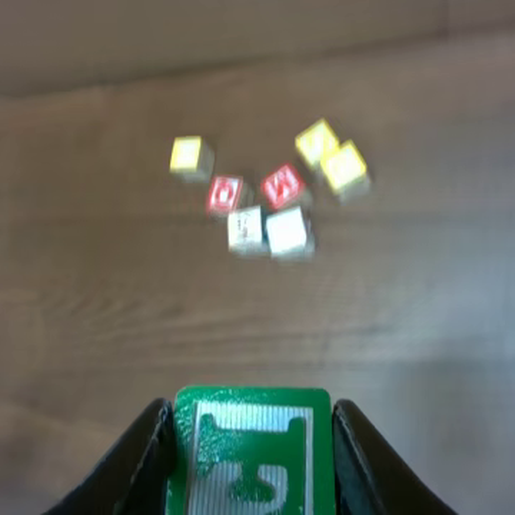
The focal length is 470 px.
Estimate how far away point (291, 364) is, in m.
0.38
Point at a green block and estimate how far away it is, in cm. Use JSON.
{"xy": [252, 431], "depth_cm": 8.8}
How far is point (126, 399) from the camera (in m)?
0.43
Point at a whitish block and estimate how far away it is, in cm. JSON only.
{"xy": [291, 241], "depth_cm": 37.2}
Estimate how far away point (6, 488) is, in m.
0.46
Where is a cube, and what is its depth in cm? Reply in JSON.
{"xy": [192, 155], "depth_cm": 43.5}
